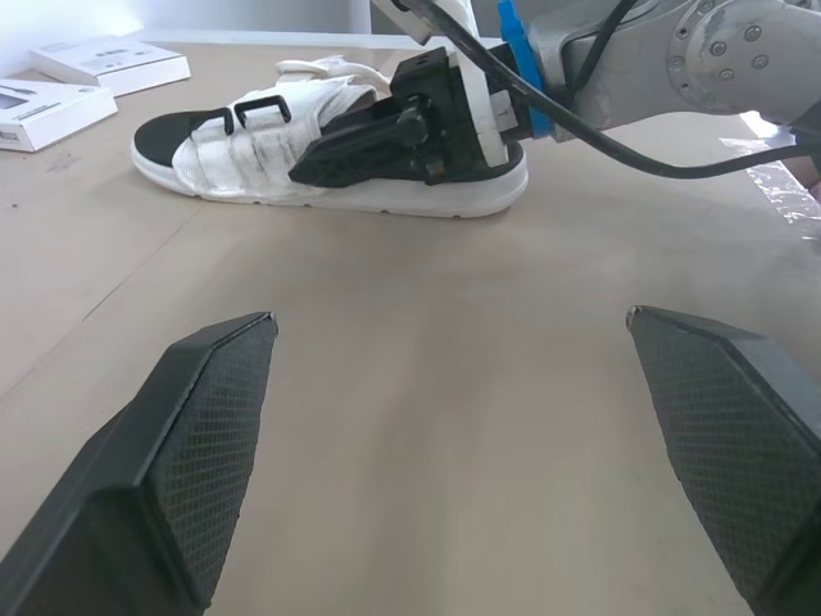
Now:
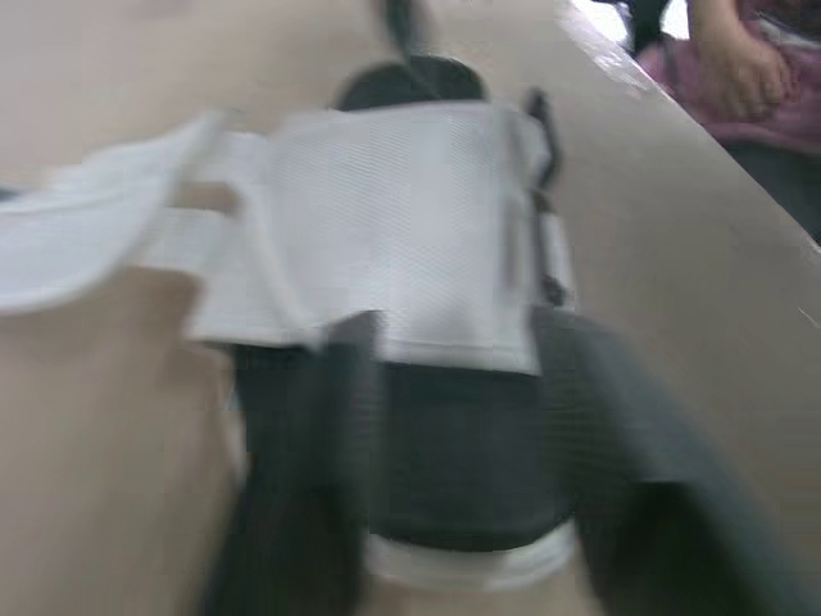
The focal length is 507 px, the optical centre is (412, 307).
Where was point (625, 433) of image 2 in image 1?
on the gripper
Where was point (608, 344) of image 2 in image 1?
on the gripper
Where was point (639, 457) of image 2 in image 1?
on the gripper
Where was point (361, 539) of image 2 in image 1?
on the gripper
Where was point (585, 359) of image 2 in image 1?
on the gripper
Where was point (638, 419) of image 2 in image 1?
on the gripper
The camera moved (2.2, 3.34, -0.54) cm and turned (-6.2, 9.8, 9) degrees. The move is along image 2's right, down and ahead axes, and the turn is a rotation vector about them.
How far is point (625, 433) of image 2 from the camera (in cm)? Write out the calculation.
Match in image 1: it moves with the camera, so can't triangulate
Estimated depth ~ 6.1 cm
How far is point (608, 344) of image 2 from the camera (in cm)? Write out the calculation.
Match in image 1: it moves with the camera, so can't triangulate
Estimated depth ~ 7.6 cm
